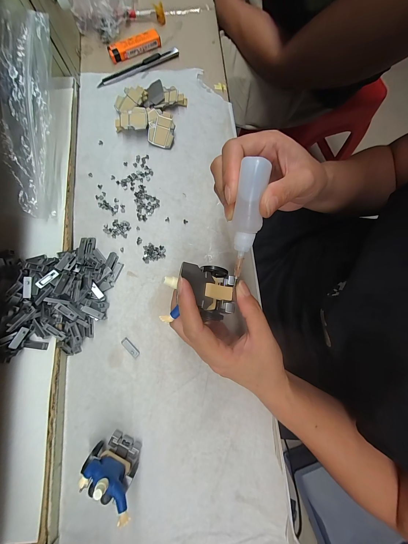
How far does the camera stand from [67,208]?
270 mm

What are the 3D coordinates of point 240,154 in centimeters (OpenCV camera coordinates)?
(2.6, -8.3, 15.4)

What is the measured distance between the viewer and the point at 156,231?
28.1cm

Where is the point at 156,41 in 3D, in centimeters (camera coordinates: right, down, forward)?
(-7.2, -35.0, 33.2)

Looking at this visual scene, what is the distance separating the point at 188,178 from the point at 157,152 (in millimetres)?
60

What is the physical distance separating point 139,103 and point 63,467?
0.448m

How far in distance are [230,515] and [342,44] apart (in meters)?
0.564

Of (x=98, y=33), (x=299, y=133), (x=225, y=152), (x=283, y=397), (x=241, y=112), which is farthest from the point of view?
(x=299, y=133)

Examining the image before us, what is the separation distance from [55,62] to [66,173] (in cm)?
15.8

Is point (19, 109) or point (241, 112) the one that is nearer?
point (19, 109)

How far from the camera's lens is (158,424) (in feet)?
0.781

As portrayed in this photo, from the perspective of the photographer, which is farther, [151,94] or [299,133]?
[299,133]

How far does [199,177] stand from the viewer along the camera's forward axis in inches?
11.60

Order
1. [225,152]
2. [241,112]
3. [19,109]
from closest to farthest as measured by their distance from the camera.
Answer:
1. [225,152]
2. [19,109]
3. [241,112]

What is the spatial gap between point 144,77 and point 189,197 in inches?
8.31

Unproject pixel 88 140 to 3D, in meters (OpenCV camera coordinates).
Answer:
(-0.162, -0.184, 0.307)

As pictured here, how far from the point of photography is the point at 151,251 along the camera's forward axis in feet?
0.898

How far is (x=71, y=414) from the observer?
0.780ft

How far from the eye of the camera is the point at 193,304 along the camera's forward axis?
154 millimetres

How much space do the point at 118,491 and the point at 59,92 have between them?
0.457 meters

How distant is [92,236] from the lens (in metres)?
0.277

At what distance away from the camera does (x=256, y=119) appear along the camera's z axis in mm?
522

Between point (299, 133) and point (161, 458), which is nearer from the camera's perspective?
point (161, 458)
